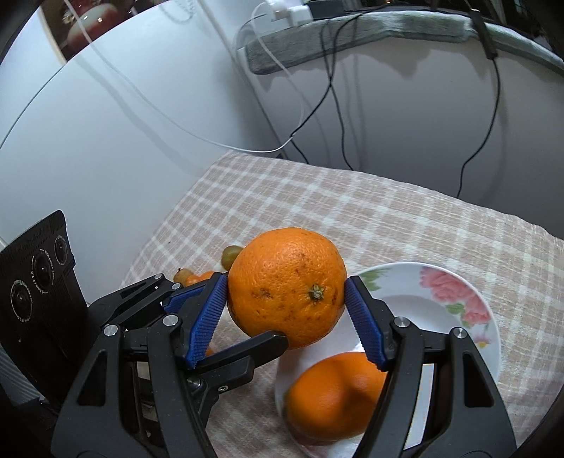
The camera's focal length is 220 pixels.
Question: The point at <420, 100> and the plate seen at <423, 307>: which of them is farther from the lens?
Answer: I'd go with the point at <420, 100>.

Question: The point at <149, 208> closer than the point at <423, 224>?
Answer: no

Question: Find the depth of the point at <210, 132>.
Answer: 429 millimeters, roughly.

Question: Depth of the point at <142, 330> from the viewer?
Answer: The point at <142, 330> sits about 66 millimeters away.

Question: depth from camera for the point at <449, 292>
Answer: Looks like 128 millimeters.

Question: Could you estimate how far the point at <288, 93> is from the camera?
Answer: The camera is 415 millimeters from the point at <288, 93>.

